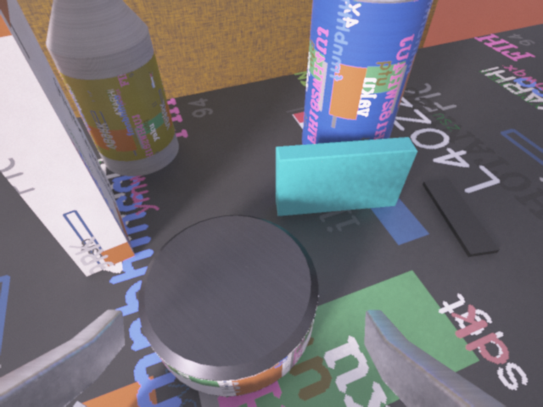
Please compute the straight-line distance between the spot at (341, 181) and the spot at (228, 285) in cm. 10 centimeters
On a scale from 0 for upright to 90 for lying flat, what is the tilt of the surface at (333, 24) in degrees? 0°
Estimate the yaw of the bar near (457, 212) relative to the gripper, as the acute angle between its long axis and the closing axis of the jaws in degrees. 81°
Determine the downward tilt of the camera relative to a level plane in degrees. 49°
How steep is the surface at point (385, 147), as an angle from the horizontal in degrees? 2°
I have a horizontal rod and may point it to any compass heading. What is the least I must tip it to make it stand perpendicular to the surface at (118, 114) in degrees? 0°
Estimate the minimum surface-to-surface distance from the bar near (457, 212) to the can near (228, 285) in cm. 10 centimeters
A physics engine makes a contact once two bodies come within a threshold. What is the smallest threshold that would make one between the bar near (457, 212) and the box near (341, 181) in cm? 3 centimeters
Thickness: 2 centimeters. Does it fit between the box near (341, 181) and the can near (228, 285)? yep
